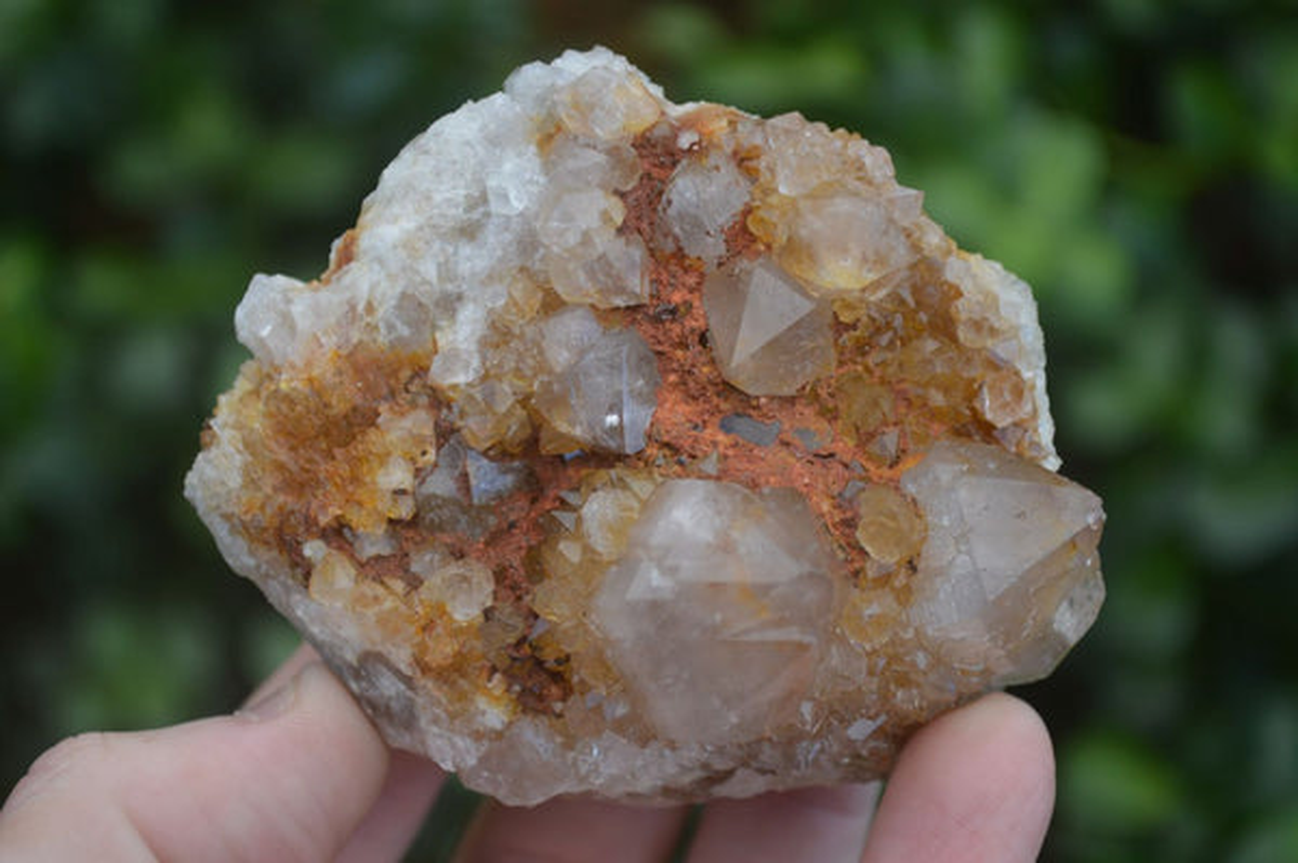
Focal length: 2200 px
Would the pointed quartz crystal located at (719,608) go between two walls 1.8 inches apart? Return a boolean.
true

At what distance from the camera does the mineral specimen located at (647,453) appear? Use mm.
249 millimeters

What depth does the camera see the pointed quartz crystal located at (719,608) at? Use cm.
24 centimeters

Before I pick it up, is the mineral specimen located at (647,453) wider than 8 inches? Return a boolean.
false

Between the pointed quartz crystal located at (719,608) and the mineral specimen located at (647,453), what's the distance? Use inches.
1 inch

